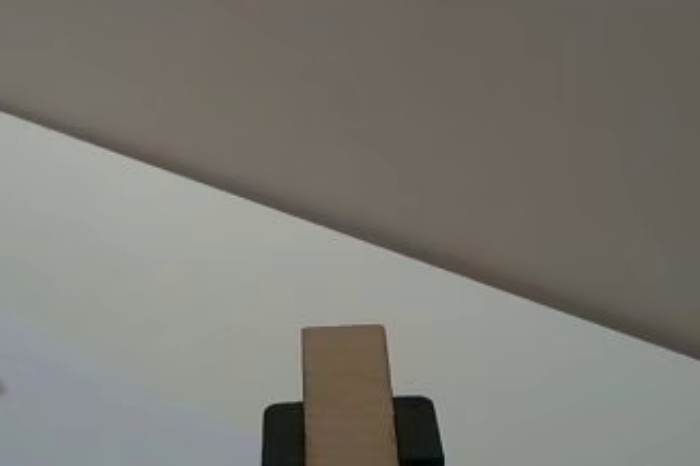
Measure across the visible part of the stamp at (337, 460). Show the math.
True span ≈ 1.7 cm
Endpoints: (303, 462), (398, 457)
Apparent span = √((398 - 303)² + (462 - 457)²) = 95 px
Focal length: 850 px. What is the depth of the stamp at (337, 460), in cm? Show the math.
Distance from the camera = focal length · true span / apparent span = 850 · 1.7 / 95 = 15.2 cm
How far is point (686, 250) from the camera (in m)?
0.38
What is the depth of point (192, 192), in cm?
48.6
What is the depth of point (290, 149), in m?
0.46
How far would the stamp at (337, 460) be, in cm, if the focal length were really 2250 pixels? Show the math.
Distance from the camera = focal length · true span / apparent span = 2250 · 1.7 / 95 = 40.3 cm
